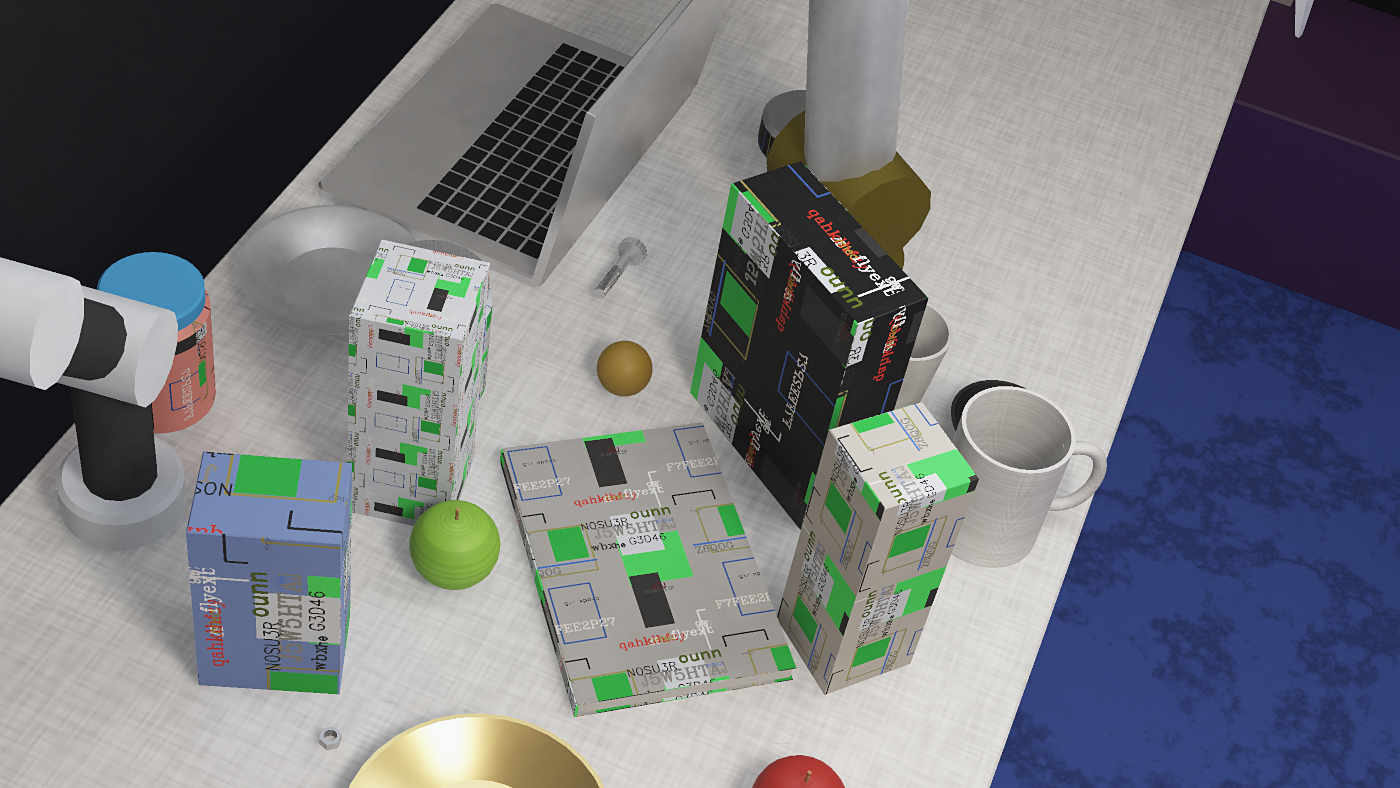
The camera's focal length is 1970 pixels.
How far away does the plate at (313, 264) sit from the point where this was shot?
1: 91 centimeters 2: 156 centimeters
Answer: 2: 156 centimeters
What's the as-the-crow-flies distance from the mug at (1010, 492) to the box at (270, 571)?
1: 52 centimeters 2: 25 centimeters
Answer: 1: 52 centimeters
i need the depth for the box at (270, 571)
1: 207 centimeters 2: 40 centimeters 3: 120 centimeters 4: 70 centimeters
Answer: 3: 120 centimeters
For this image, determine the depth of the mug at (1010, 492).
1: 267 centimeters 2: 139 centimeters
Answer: 2: 139 centimeters
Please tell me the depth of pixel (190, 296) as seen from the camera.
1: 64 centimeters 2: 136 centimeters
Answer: 2: 136 centimeters
